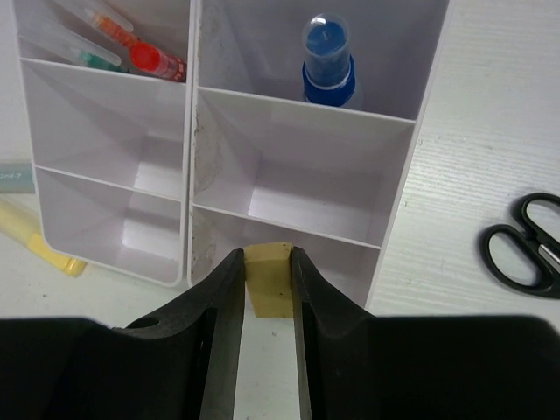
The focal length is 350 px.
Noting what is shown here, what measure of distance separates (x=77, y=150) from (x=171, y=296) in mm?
122

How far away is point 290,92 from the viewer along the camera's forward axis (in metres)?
0.22

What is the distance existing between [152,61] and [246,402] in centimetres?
22.7

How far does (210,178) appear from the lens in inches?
7.14

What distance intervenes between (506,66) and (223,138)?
200 millimetres

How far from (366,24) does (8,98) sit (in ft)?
1.07

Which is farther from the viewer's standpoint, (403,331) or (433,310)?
(433,310)

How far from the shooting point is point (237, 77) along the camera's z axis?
18.6 cm

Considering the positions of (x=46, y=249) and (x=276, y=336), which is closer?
(x=276, y=336)

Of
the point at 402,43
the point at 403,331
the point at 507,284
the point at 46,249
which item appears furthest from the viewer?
the point at 46,249

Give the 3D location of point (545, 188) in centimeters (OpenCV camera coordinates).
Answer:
(17.2, -1.6, 22.2)

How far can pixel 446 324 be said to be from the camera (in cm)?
3.4

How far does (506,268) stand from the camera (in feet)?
0.73

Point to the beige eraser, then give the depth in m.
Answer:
(268, 278), 0.145 m

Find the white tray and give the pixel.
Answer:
[297,101]

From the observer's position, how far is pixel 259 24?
162 millimetres

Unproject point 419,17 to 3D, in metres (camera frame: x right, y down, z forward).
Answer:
(0.051, -0.073, 0.128)

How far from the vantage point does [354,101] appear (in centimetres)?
15.9

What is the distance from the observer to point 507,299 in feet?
0.72
